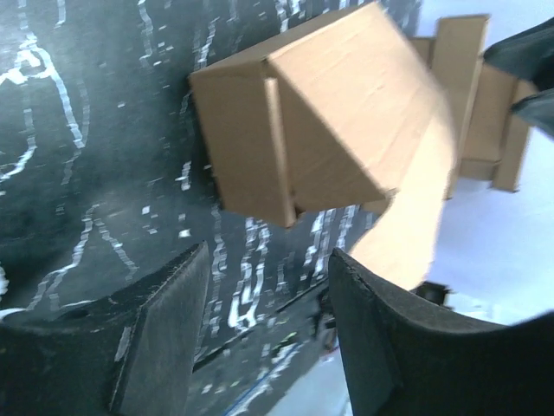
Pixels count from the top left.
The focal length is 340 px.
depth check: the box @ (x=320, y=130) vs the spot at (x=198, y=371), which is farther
The spot at (x=198, y=371), it's more distant.
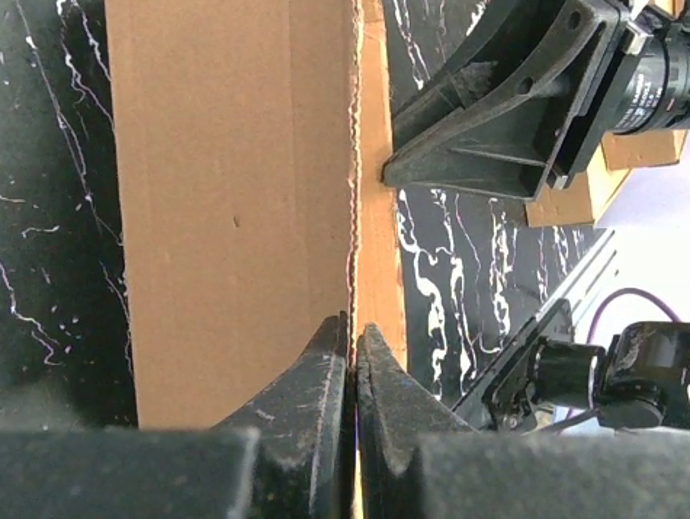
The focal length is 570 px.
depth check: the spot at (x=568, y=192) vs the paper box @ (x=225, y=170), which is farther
The spot at (x=568, y=192), it's more distant.
